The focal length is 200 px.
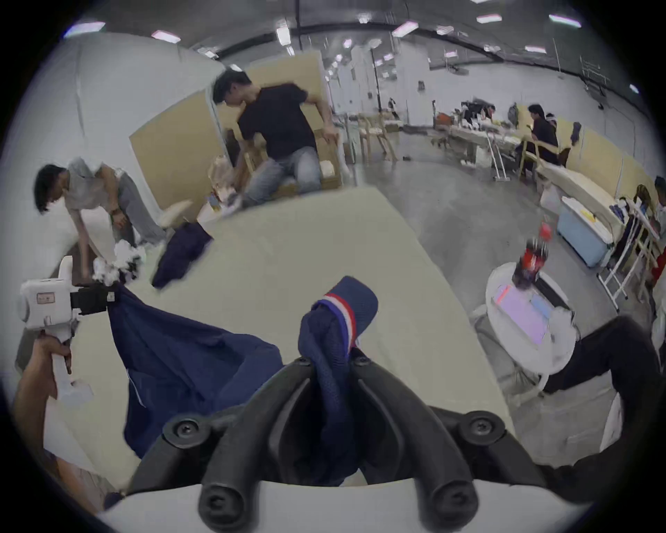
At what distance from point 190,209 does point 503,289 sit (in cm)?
192.2

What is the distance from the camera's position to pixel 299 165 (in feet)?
3.517

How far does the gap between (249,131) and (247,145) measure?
10.7cm

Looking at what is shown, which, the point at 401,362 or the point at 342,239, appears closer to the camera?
the point at 401,362

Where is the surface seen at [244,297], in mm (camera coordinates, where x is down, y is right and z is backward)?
(75, -217, -448)

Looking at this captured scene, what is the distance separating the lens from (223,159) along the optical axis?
1431 millimetres

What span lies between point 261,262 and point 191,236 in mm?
332

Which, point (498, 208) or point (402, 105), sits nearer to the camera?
point (498, 208)

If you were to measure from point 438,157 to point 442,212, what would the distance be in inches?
81.88

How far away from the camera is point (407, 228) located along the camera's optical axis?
54.8cm

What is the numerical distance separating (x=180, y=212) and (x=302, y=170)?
0.980 m

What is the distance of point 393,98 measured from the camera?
4.881m

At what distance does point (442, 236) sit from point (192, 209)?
6.459ft

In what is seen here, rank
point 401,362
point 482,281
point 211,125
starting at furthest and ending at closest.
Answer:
point 211,125 → point 482,281 → point 401,362

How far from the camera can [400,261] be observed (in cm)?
45.7

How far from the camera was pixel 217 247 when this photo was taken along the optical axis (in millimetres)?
649

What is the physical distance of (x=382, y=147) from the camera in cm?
297.4

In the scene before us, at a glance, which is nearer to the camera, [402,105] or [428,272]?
[428,272]

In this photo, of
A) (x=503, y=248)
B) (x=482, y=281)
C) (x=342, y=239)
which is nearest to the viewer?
(x=342, y=239)

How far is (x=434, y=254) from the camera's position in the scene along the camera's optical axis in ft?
3.706

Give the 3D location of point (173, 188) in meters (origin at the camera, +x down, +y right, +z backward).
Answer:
(-0.819, -1.668, -1.508)

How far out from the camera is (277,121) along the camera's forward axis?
98.5 centimetres

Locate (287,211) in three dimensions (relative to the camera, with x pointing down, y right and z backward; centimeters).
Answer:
(-21.8, -18.3, -75.0)
